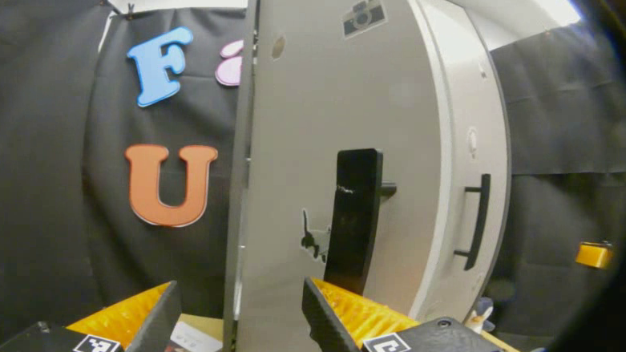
Which object lies further away from the lens, the point at (x=116, y=330) or the point at (x=238, y=172)? Tell me briefly.
That would be the point at (x=238, y=172).
From where the camera is, is the point at (x=201, y=316) the more distant one compared to the point at (x=89, y=291)?
Yes
camera to the point at (x=211, y=224) distance pls
Tell me briefly.
The point at (x=211, y=224) sits about 79.2 cm away.
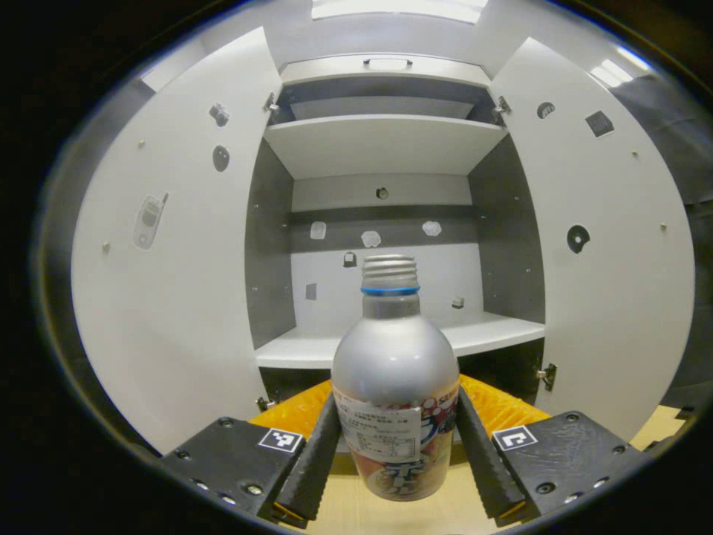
Which object lies further away from the lens, the point at (x=336, y=391) or the point at (x=559, y=335)? Tell me briefly.
That would be the point at (x=559, y=335).
From where the camera is, is the point at (x=518, y=420) the more distant one compared to the point at (x=280, y=150)?
No
camera to the point at (x=488, y=229) distance pls
Tell me briefly.
The point at (x=488, y=229) sits about 48.9 cm away.
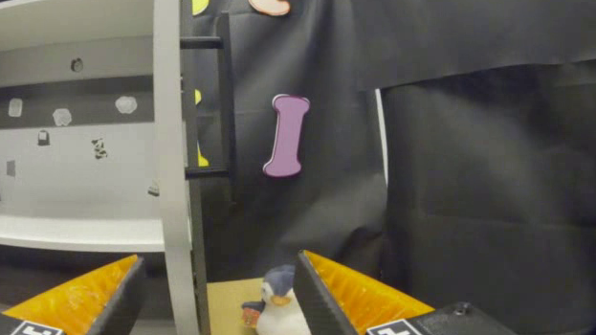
Which object lies further away from the lens, the point at (x=163, y=76) or the point at (x=328, y=161)? Tell me briefly.
That would be the point at (x=328, y=161).
From where the camera is, is the point at (x=446, y=212) the more distant one compared to the point at (x=474, y=125)?
Yes
camera to the point at (x=446, y=119) distance pls
Tell me briefly.
The point at (x=446, y=119) sits about 75.1 cm away.
